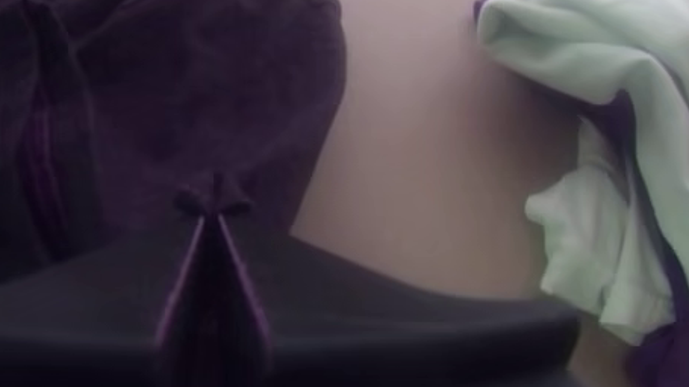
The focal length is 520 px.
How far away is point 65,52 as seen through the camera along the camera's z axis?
20.1 centimetres

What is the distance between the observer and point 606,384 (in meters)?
0.257

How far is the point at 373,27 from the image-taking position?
0.957ft

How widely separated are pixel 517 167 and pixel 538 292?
71 mm

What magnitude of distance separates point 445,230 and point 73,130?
18.2 centimetres

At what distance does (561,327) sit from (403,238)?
208 millimetres

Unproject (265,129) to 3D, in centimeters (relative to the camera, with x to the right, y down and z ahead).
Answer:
(-3.5, -2.8, 22.7)

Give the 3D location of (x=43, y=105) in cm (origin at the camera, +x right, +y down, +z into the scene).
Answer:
(-12.7, -3.5, 19.2)

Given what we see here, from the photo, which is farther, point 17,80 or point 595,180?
point 595,180

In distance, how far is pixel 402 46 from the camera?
29.2cm

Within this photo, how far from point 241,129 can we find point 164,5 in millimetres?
72

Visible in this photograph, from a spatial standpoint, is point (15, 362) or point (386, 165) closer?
point (15, 362)

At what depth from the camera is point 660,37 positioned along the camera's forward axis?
0.656 ft

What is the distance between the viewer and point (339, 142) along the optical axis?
262 millimetres

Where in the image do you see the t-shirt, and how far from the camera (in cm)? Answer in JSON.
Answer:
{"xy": [215, 29], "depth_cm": 23.2}

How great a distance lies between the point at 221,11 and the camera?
0.234 metres

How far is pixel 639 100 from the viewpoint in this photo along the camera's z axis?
0.218m
